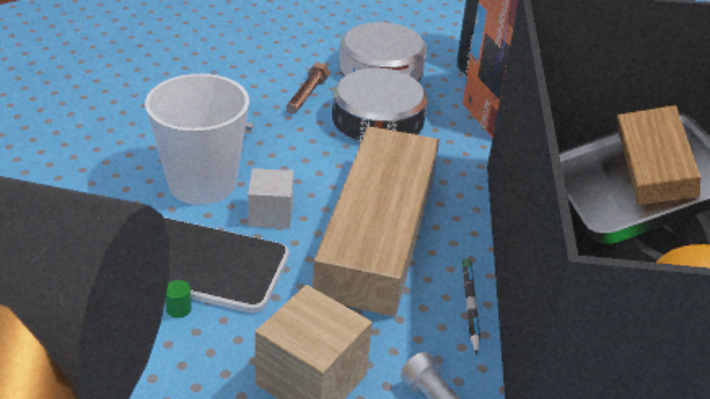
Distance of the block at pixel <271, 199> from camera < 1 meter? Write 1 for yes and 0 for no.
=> 1
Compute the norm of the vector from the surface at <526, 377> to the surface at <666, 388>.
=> Roughly 0.074 meters
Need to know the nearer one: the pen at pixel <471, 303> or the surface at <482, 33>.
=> The pen at pixel <471, 303>
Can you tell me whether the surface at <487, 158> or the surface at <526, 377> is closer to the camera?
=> The surface at <526, 377>
